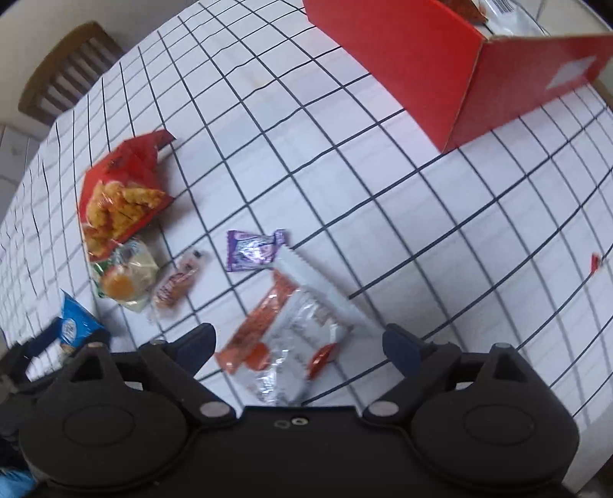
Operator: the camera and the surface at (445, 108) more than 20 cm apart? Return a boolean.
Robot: False
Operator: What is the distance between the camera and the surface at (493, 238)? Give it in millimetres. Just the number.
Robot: 151
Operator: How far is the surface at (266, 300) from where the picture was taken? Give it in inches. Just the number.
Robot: 7.1
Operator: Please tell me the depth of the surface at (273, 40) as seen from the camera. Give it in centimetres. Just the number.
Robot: 21.9
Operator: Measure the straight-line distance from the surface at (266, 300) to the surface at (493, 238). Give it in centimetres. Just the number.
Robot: 15.3
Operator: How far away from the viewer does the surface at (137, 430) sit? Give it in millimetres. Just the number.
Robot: 44
